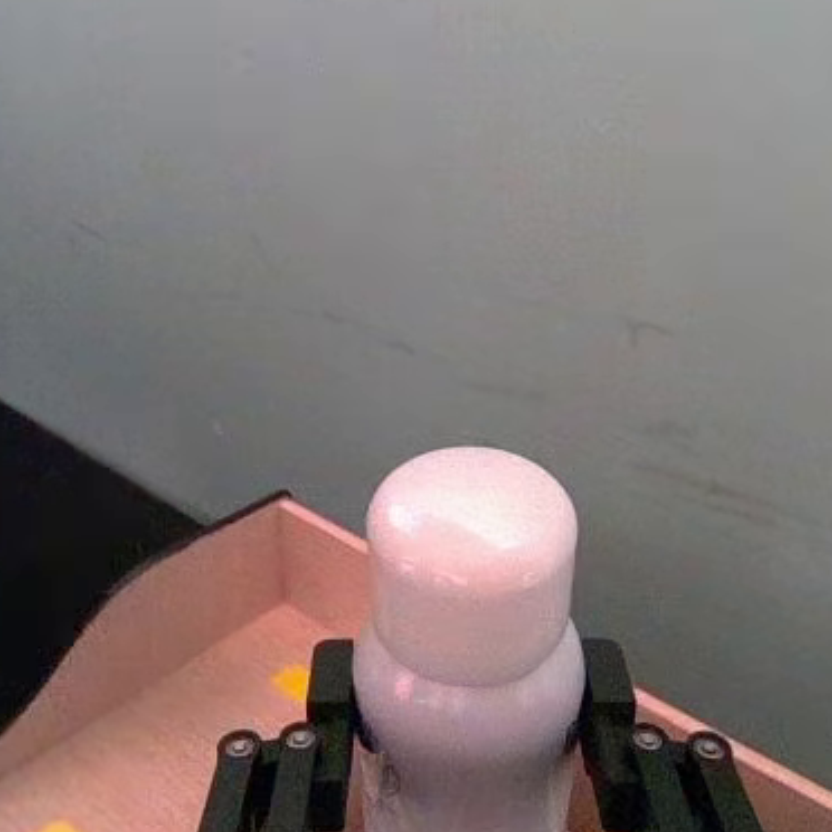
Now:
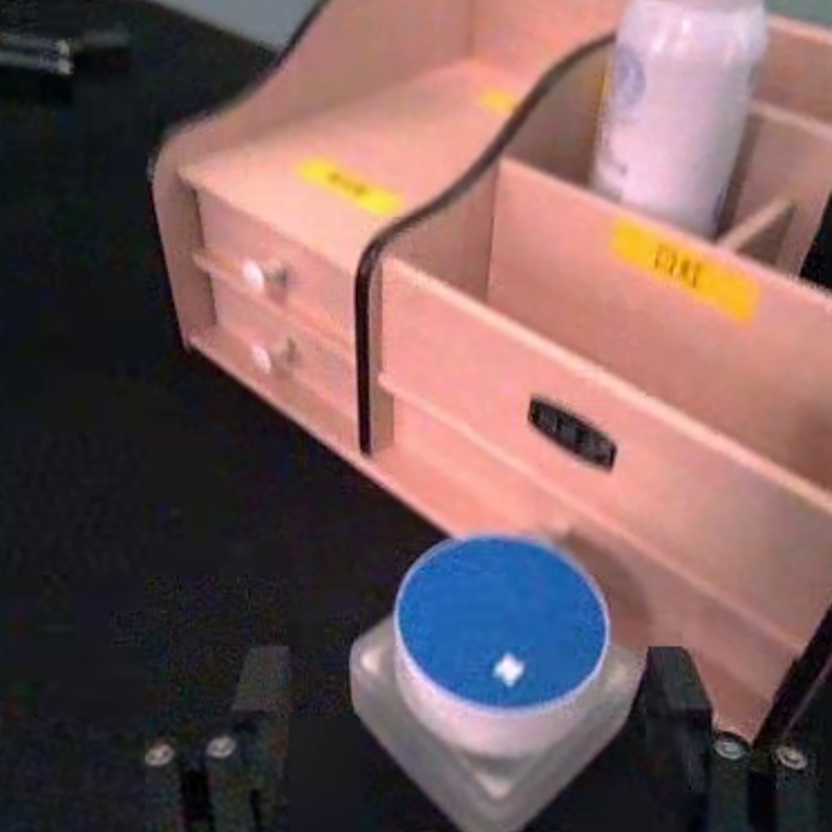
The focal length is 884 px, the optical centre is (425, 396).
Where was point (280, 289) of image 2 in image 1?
out of view
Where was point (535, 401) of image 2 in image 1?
out of view
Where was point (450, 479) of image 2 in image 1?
out of view
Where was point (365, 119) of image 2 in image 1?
[139, 733]
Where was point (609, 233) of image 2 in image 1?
out of view
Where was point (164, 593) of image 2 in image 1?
out of view
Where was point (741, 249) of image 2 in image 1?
out of view
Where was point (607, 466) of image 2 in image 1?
out of view
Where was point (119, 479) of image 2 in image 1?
out of view
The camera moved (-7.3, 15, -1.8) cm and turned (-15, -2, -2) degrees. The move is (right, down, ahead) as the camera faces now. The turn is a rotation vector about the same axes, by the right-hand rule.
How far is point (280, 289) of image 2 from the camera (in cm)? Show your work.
Match in image 1: out of view, so can't triangulate
Depth by eye ~ 33.1 cm
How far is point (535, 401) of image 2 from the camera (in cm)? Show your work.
Match in image 1: out of view, so can't triangulate
Depth by eye ~ 25.6 cm
